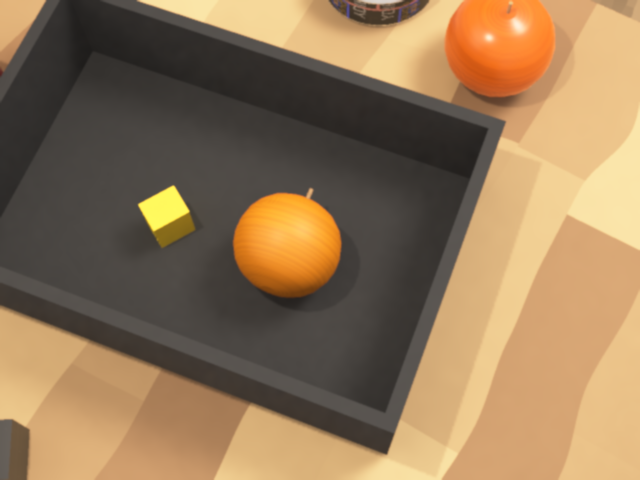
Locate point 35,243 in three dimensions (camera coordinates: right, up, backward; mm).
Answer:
(-187, -2, -616)

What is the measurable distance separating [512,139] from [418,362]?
0.205 metres

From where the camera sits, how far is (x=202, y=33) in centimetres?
58.9

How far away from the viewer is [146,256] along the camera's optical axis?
612mm

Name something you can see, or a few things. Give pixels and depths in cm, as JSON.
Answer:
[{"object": "block", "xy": [167, 216], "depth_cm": 58.9}]

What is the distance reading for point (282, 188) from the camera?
628 mm

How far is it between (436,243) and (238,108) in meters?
0.167

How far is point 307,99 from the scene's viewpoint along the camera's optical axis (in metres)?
0.615

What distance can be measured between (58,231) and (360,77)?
0.223 m

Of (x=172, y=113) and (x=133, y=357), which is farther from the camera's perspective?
(x=172, y=113)

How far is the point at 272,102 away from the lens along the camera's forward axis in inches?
25.07

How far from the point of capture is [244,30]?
0.678m

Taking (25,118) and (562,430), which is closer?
(562,430)

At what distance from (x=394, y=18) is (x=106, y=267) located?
0.872 feet

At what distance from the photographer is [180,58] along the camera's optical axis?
62.9 cm

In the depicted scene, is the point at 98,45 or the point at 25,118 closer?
the point at 25,118

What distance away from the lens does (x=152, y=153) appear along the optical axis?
63.9cm

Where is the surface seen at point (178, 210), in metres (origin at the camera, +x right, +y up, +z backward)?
(-0.089, 0.019, -0.590)
